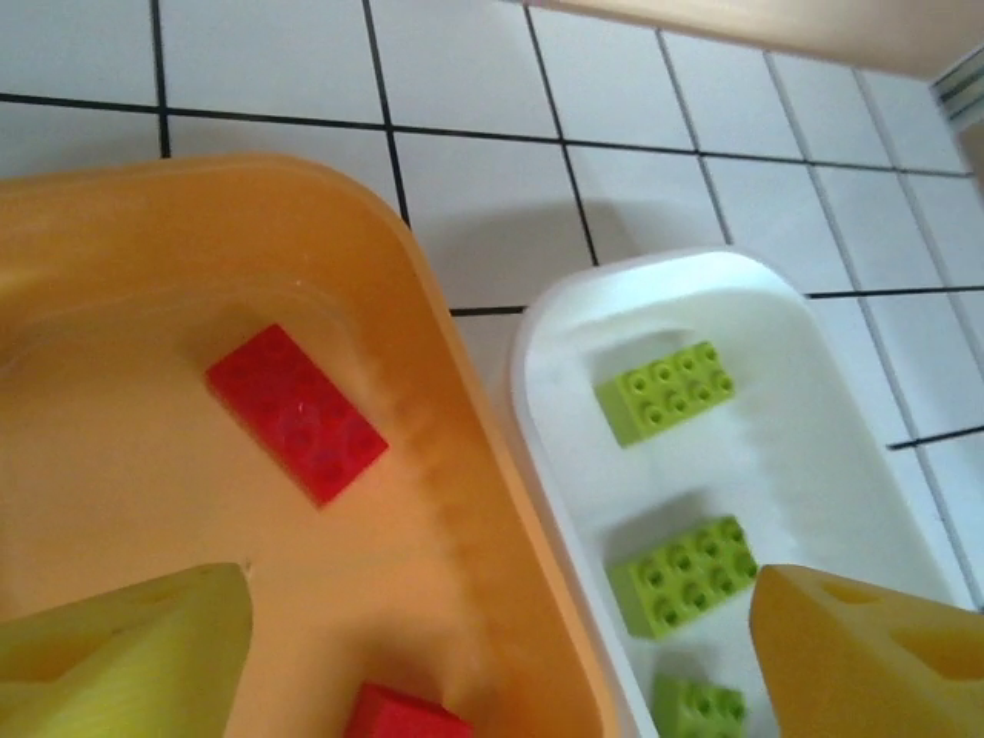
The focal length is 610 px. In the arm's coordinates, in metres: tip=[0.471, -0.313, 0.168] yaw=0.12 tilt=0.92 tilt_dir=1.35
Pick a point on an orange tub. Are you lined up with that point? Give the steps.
Orange tub: at (463, 463)
Where the gripper would land if lowered vertically: (333, 606)
Gap right in the picture: about 0.034 m
Gap up in the picture: about 0.047 m
Picture right, in the arm's axes = (cos(yaw), sin(yaw)) = (cos(0.12), sin(0.12)) = (0.993, 0.120)
Picture up, in the arm's axes = (-sin(yaw), cos(yaw)) = (-0.120, 0.993)
Move = gap right * picture right + gap up * picture up = 0.034 * (0.993, 0.120) + 0.047 * (-0.120, 0.993) = (0.028, 0.051) m
Goal = tip + move = (0.471, -0.313) + (0.028, 0.051) = (0.499, -0.262) m
Distance to move = sqrt(0.028^2 + 0.051^2) = 0.058 m
Lined up (within 0.02 m)? 0.058 >= 0.02, so no
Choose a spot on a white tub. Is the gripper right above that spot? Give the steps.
White tub: at (800, 400)
Where the gripper would land if lowered vertically: (333, 606)
Gap right in the picture: about 0.200 m
Gap up in the picture: about 0.092 m
Picture right, in the arm's axes = (cos(yaw), sin(yaw)) = (cos(0.12), sin(0.12)) = (0.993, 0.120)
Picture up, in the arm's axes = (-sin(yaw), cos(yaw)) = (-0.120, 0.993)
Move = gap right * picture right + gap up * picture up = 0.200 * (0.993, 0.120) + 0.092 * (-0.120, 0.993) = (0.188, 0.115) m
Goal = tip + move = (0.471, -0.313) + (0.188, 0.115) = (0.659, -0.198) m
Distance to move = sqrt(0.188^2 + 0.115^2) = 0.220 m
Lined up (within 0.02 m)? 0.220 >= 0.02, so no
